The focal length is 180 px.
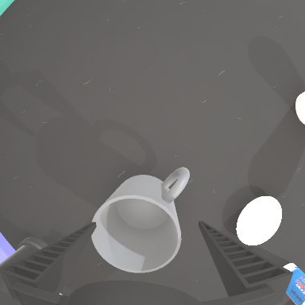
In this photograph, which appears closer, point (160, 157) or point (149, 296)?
point (149, 296)

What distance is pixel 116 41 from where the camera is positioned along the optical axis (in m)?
0.249

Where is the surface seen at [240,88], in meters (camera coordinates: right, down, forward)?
(0.132, -0.097, 0.245)

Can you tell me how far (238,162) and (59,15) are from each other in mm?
408

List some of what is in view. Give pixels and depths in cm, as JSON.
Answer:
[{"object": "mug", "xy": [140, 223], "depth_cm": 25.8}, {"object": "bowl", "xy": [259, 221], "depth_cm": 25.0}, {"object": "bottle", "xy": [304, 289], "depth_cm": 17.5}]

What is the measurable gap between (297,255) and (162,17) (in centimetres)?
51.8

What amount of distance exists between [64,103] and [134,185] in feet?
0.573

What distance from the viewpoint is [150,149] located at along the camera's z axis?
0.838 feet

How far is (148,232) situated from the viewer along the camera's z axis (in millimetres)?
247

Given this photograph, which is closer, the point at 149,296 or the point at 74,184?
the point at 149,296

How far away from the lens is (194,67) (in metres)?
0.247

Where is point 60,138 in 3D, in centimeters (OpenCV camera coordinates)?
(-14.2, -2.1, 26.0)

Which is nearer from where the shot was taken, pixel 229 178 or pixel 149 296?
pixel 149 296

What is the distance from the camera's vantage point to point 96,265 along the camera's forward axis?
10.62 inches

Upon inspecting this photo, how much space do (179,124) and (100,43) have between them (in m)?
0.181

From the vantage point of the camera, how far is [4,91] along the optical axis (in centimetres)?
26.1

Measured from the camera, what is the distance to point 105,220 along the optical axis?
0.651 feet

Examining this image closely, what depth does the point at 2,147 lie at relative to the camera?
0.875 feet
